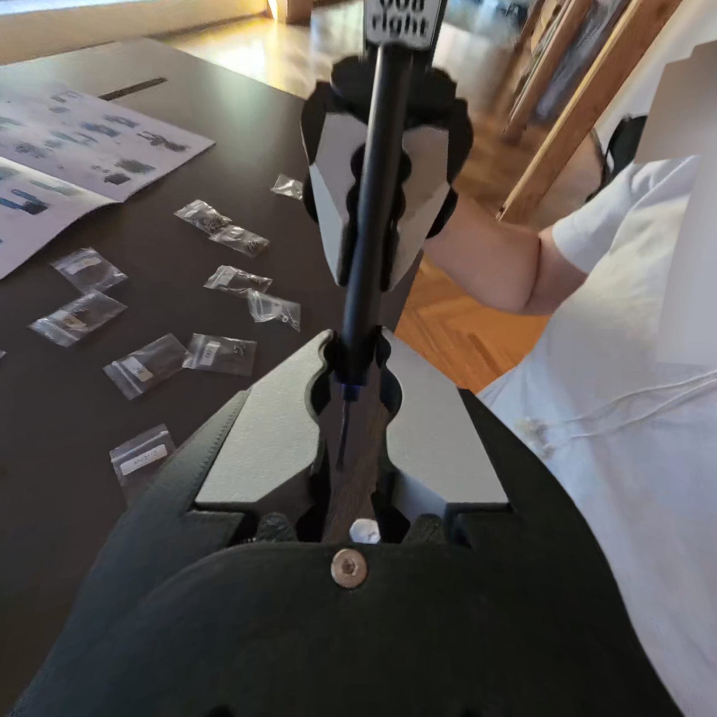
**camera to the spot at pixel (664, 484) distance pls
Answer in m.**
roughly 0.166 m

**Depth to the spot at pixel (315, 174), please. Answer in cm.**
roughly 14.6 cm

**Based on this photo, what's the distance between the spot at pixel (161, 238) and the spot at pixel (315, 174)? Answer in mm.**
roughly 307 mm

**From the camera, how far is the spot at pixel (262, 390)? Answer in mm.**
roughly 95 mm

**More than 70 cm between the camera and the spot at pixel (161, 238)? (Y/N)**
N

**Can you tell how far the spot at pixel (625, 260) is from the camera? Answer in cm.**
roughly 24.0 cm

